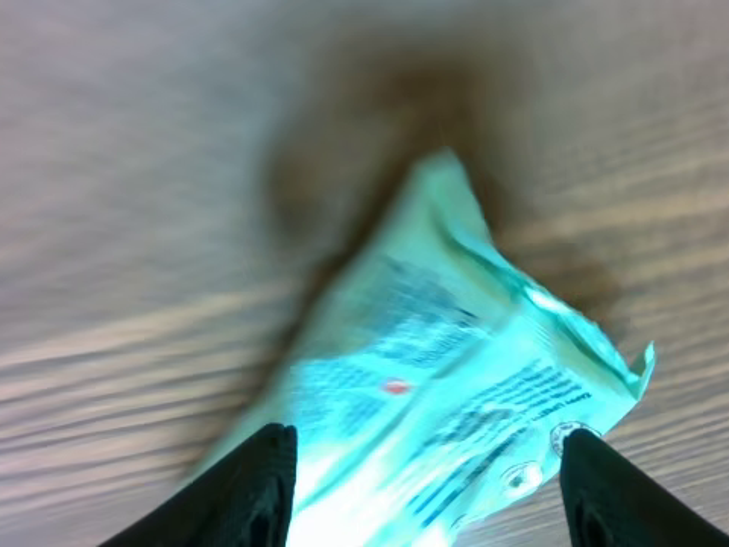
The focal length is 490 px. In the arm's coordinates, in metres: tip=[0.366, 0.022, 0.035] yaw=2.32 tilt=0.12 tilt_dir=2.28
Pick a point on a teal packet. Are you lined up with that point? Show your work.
Teal packet: at (451, 371)
Going straight down, the gripper lands at: (417, 365)
Gap right in the picture ≈ 0.008 m
Gap up in the picture ≈ -0.002 m
Picture right, in the arm's axes = (cos(yaw), sin(yaw)) = (cos(2.32), sin(2.32)) = (-0.681, 0.732)
Picture up, in the arm's axes = (-sin(yaw), cos(yaw)) = (-0.732, -0.681)
Move = gap right * picture right + gap up * picture up = 0.008 * (-0.681, 0.732) + (-0.002) * (-0.732, -0.681) = (-0.004, 0.007) m
Target = tip + move = (0.366, 0.022) + (-0.004, 0.007) = (0.362, 0.029) m
Distance to move = sqrt((-0.004)^2 + 0.007^2) = 0.008 m
Lined up (within 0.02 m)? 0.008 < 0.02, so yes
